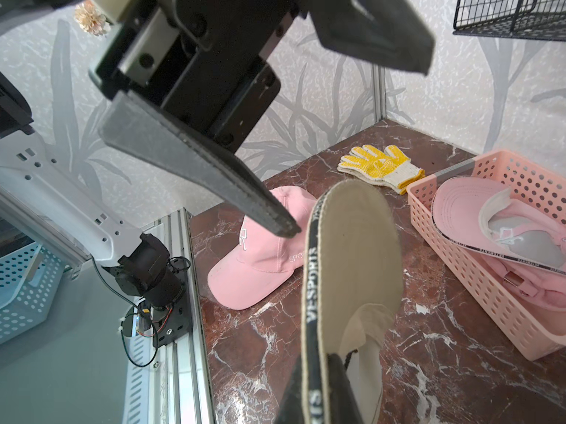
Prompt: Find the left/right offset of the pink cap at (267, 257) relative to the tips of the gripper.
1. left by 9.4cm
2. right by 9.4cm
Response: 1.

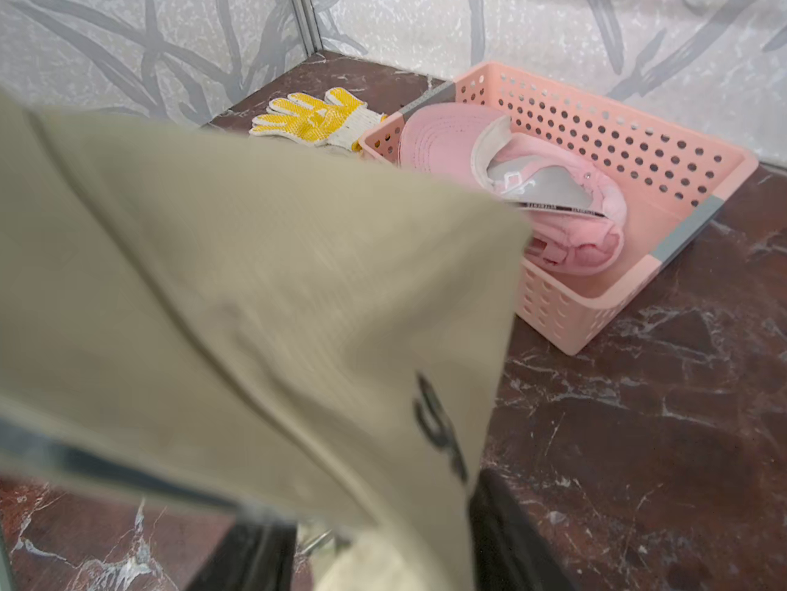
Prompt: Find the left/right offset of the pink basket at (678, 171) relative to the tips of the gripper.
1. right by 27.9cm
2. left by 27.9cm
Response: 1.

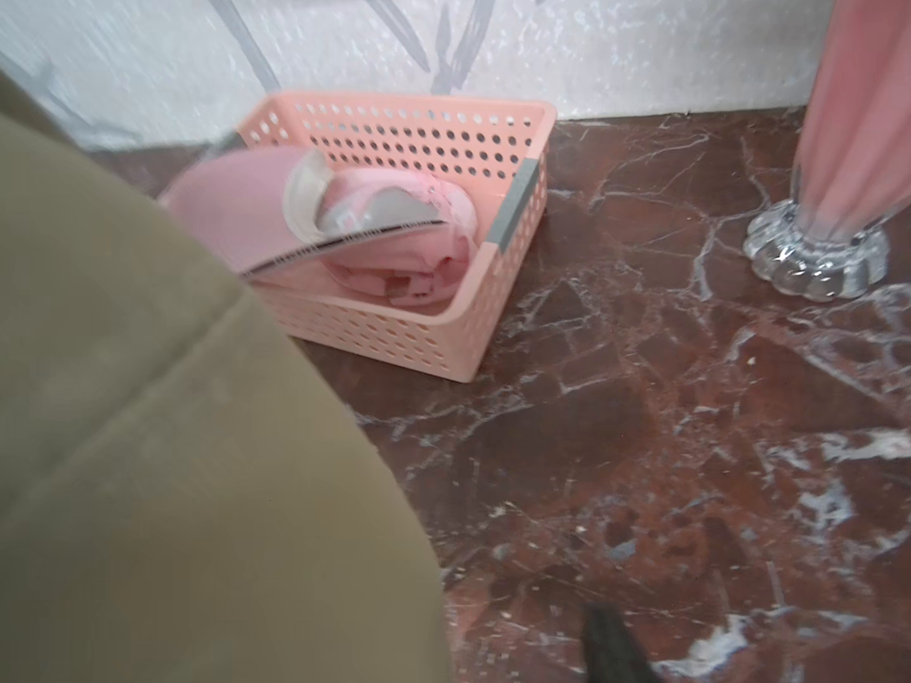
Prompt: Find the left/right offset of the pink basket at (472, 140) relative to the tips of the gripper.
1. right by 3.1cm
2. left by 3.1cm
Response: 2.

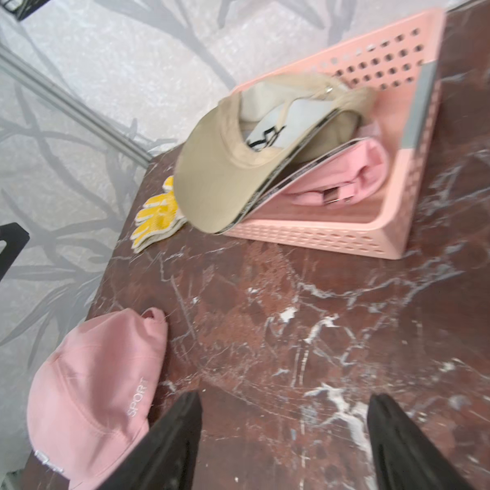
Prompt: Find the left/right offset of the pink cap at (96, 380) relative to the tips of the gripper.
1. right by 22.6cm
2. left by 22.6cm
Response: 2.

